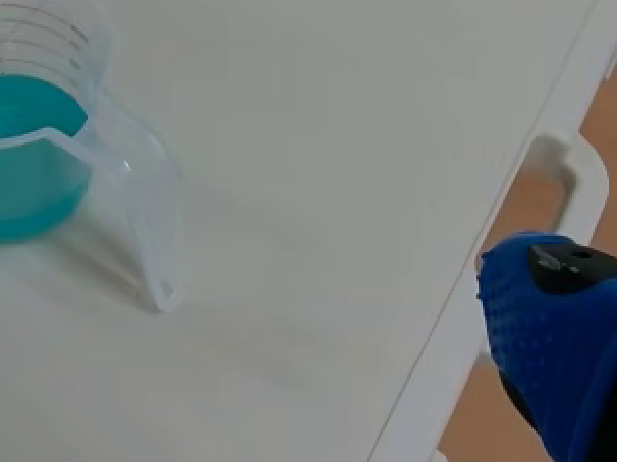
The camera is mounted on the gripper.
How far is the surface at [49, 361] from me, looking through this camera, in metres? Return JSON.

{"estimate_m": 0.311}

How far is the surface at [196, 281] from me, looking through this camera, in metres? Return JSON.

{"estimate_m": 0.343}

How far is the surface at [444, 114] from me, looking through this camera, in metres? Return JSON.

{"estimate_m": 0.422}

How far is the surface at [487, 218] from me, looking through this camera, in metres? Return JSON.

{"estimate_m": 0.389}

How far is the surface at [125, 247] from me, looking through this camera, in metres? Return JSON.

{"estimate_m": 0.344}

